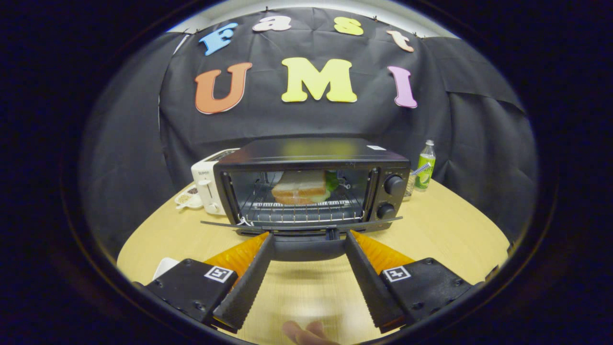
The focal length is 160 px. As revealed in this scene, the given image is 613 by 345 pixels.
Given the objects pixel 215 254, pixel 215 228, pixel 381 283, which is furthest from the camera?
pixel 215 228

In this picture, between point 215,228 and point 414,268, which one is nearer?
point 414,268

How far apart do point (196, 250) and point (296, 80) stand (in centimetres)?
83.9

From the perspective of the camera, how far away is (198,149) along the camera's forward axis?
0.643 meters

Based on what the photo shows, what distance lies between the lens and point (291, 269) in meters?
0.212

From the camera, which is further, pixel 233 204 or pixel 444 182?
pixel 444 182

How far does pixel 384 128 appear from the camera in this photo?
0.714 metres

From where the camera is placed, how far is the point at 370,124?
27.47 inches

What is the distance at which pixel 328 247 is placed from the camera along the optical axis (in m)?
0.139

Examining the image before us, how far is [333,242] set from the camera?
0.140m

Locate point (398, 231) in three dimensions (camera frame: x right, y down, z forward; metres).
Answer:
(0.184, 0.127, 0.276)

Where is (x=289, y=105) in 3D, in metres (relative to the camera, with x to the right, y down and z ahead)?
(-0.100, -0.385, 0.645)

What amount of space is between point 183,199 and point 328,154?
49.2 centimetres

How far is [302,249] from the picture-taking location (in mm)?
138

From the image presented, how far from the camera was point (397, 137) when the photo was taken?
0.742 metres

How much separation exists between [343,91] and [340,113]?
0.470ft

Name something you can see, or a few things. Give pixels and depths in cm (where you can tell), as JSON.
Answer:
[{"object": "green bottle", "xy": [425, 166], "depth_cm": 40.2}, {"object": "sandwich", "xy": [300, 188]}, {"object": "black toaster oven", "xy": [311, 153]}, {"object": "small dish", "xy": [188, 197], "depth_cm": 40.7}, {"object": "white pop-up toaster", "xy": [209, 184], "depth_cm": 31.6}, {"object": "wooden table", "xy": [445, 230]}]

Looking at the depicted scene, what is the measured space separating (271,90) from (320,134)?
34.6 cm
